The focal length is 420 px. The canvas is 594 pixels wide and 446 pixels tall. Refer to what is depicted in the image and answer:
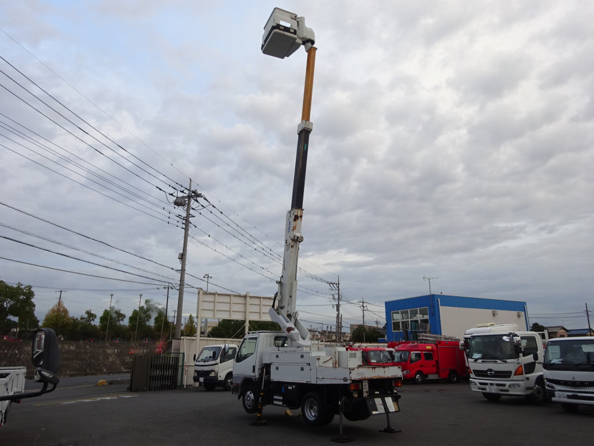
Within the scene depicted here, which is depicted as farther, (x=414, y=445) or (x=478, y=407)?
(x=478, y=407)

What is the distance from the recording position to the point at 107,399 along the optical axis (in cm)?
1540

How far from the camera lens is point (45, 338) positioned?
3.99m

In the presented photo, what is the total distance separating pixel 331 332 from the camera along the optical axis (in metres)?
57.8

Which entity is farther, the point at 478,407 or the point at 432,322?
the point at 432,322

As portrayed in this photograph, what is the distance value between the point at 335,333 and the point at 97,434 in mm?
48065

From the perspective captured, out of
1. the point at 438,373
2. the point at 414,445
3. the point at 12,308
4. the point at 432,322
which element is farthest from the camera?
the point at 12,308

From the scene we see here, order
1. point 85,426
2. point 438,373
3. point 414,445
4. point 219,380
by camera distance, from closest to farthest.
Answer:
point 414,445 → point 85,426 → point 219,380 → point 438,373

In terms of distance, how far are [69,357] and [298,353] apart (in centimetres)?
3561

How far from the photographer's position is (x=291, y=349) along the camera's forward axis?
33.8 ft

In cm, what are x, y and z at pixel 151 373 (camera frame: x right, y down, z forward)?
(-688, 711, 1975)

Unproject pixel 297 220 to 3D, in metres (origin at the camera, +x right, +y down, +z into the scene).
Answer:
(0.01, -0.08, 11.82)

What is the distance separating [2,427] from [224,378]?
10388mm

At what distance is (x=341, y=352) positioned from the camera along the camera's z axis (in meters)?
9.09

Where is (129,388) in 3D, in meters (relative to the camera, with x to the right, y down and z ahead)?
(-7.76, 7.65, 19.34)

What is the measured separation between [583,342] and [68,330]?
4665 cm

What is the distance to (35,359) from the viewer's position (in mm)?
3986

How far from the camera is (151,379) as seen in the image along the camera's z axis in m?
19.8

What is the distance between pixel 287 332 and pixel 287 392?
1.56 metres

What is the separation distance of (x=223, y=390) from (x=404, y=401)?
905 cm

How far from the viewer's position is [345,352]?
8.95m

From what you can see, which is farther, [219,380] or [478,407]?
[219,380]

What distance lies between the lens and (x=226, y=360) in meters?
19.5
